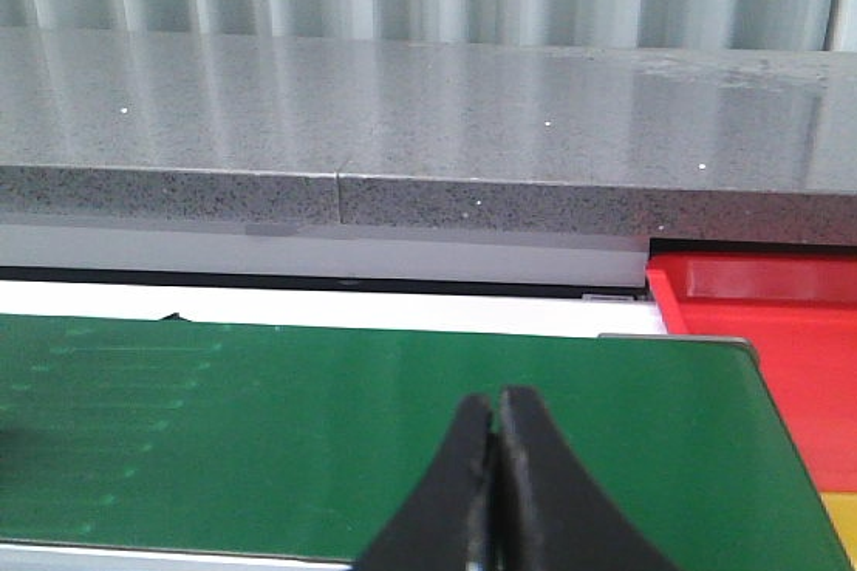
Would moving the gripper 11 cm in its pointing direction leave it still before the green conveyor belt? yes
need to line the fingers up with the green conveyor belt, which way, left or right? left
